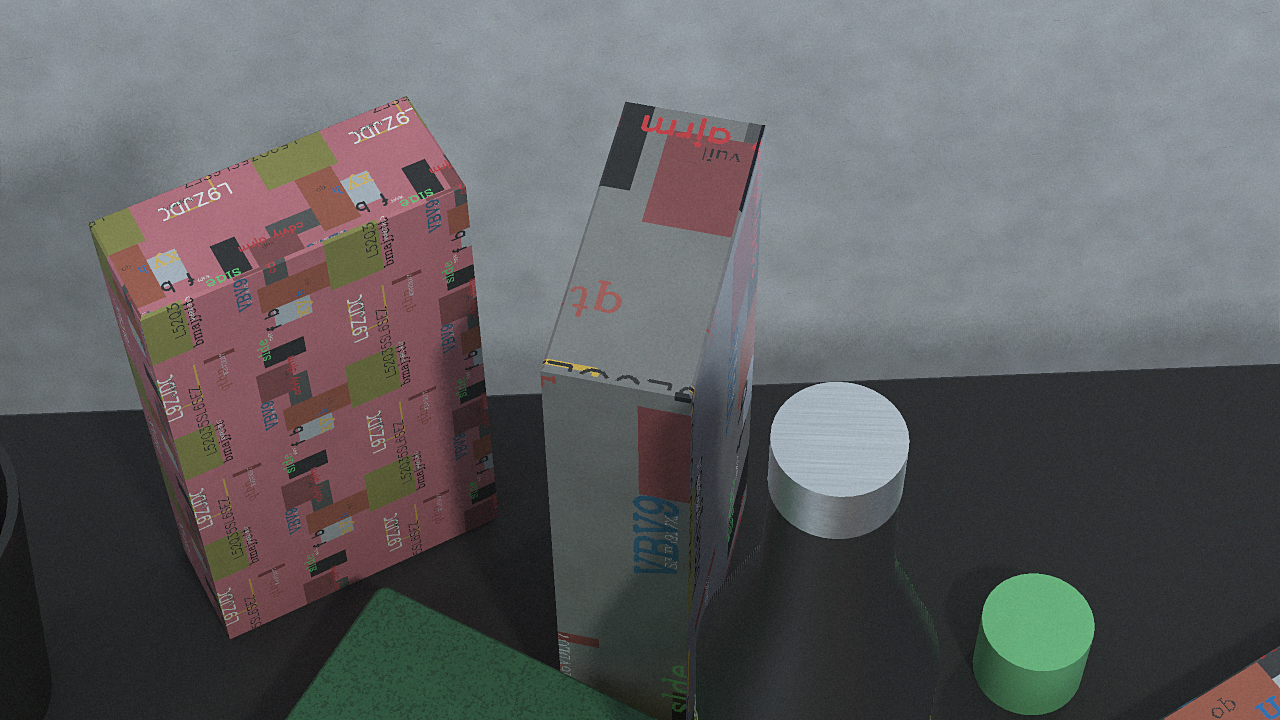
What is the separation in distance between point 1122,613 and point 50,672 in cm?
33.2

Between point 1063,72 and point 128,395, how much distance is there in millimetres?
537

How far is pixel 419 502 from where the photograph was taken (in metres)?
0.770

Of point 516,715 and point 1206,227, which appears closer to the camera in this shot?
point 516,715

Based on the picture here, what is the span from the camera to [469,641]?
0.732 m

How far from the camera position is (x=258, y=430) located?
700 millimetres

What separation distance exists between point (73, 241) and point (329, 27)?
20.7 cm

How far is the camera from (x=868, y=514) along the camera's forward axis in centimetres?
53.8

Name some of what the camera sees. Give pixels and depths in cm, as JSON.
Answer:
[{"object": "cylinder", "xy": [1033, 644], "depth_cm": 74.0}]

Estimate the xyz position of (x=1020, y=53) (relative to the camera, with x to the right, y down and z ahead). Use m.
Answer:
(0.179, -0.144, 1.175)

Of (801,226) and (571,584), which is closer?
(571,584)

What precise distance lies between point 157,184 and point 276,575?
0.504m

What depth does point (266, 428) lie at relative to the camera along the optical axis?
702 mm

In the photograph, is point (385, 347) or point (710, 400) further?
point (385, 347)

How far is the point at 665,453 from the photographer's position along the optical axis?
2.055 feet

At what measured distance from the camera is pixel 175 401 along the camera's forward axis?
67.2cm

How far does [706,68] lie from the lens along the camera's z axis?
117.3 centimetres

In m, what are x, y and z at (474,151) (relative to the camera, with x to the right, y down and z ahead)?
(-0.081, -0.101, 1.214)
